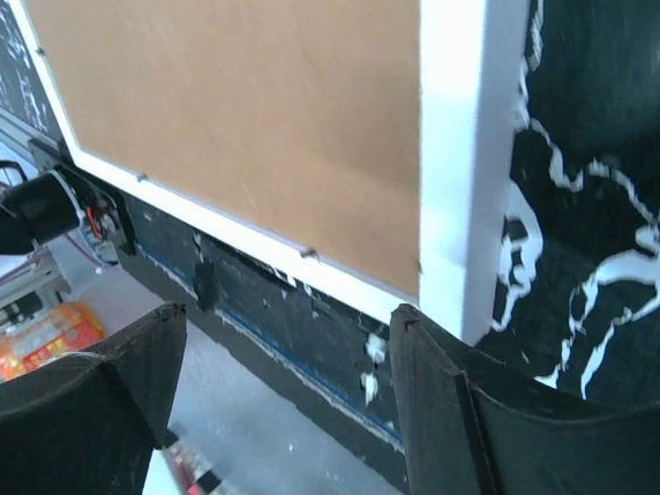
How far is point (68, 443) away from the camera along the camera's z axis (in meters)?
0.07

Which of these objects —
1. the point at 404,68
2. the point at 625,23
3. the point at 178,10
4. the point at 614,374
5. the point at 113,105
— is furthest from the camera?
the point at 113,105

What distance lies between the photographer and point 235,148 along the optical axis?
0.761 ft

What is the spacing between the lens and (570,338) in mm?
182

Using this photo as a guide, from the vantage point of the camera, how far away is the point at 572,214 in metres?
0.16

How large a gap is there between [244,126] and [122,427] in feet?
0.50

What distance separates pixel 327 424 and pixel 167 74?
0.25 metres

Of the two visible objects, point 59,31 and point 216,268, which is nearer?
point 59,31

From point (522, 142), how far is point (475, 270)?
0.04 m

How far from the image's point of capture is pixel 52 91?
349 millimetres

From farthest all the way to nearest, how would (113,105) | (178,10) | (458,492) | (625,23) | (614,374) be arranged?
(113,105) → (178,10) → (614,374) → (625,23) → (458,492)

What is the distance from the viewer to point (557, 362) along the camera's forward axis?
191mm

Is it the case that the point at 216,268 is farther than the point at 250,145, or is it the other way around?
the point at 216,268

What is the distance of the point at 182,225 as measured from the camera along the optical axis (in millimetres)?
371

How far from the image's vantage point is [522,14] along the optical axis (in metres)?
0.14

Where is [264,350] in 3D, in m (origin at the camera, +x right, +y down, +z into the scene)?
(-0.049, 0.076, 0.368)

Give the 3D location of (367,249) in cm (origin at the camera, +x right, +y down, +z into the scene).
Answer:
(1.5, 0.1, 20.6)

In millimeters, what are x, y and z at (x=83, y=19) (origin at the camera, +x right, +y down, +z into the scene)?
(-138, -128, 273)

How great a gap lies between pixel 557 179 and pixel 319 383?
226mm

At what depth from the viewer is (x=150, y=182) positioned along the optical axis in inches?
12.22

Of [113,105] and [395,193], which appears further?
[113,105]

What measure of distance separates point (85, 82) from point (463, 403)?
31.6 cm

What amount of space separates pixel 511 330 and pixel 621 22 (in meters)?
0.11
